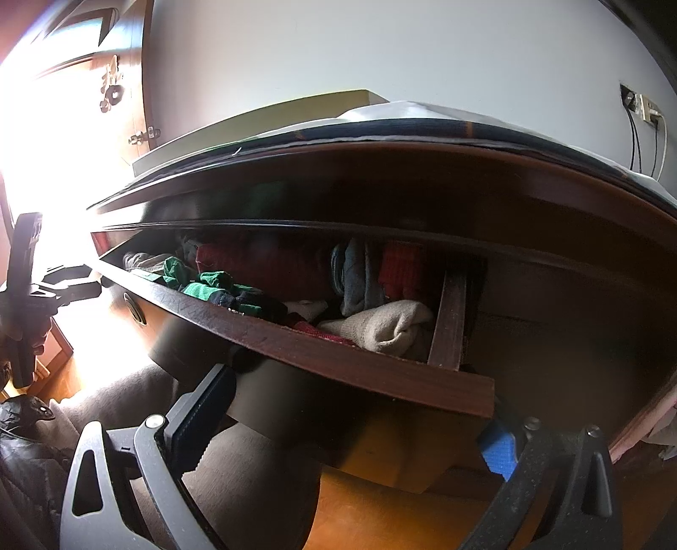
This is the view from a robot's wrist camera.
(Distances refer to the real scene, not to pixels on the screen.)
How far is the spot at (144, 240) to the spot at (353, 78)? Tell me briefly. Answer: Roughly 708 mm in a straight line.
What's the depth to the spot at (274, 361)? Tell me briefly. Answer: Somewhere near 86 mm.
Guess how far the spot at (353, 78) is from the lens. Tell me briefly. Answer: Looks like 586 mm.
How far is the spot at (300, 94) from me, looking through this camera? Tell me briefly. Answer: It's about 671 mm away.
The spot at (268, 353) and the spot at (274, 361): distance? Tell me briefly. Answer: Roughly 4 mm.
For this image, determine the depth of the spot at (144, 240). Tell me briefly. Answer: Approximately 279 mm.
